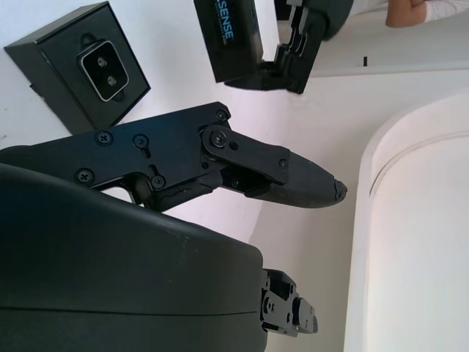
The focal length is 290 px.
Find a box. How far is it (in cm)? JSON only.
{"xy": [78, 62], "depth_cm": 23.3}
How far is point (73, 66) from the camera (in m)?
0.231
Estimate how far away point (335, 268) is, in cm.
73.2
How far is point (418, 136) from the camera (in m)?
0.852
